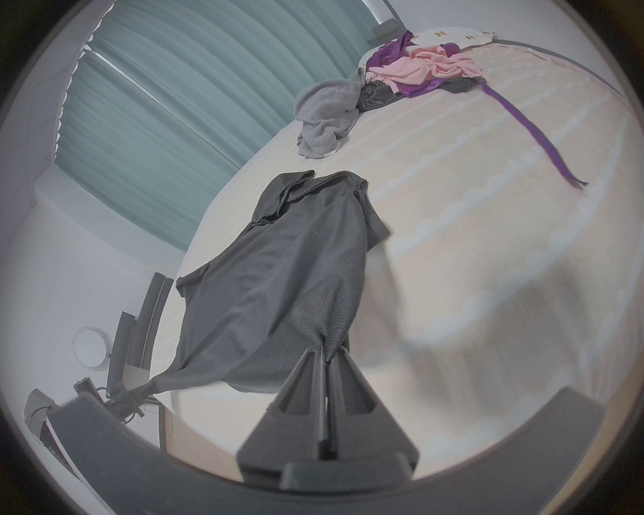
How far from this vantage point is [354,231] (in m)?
0.157

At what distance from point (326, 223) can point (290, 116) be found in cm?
150.2

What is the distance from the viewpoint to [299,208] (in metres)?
0.266

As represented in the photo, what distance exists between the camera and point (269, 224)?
306mm

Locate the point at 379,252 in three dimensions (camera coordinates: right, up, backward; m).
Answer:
(0.053, 0.004, -0.154)

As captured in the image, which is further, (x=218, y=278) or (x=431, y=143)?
(x=218, y=278)

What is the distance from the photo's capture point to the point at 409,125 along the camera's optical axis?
21.6 centimetres

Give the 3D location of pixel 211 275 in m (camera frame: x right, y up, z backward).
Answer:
(-0.270, -0.044, -0.381)

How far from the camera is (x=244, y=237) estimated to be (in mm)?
341

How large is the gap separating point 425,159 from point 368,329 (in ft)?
0.645

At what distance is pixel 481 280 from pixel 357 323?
0.100 m

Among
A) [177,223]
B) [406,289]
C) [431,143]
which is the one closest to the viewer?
[406,289]

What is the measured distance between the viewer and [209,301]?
12.27 inches

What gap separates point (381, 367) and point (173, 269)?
2.781m

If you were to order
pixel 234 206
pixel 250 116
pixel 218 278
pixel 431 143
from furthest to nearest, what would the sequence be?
pixel 250 116, pixel 234 206, pixel 218 278, pixel 431 143

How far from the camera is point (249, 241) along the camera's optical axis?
13.02 inches

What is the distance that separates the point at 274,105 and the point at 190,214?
1530mm

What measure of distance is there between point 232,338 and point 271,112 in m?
1.588

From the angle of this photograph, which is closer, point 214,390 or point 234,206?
point 214,390

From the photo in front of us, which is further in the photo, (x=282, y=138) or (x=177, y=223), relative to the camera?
(x=177, y=223)

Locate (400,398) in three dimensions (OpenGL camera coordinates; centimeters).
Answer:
(5.3, -9.4, -9.1)

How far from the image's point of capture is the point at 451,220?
12.4 cm

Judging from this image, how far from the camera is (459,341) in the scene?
0.284 ft
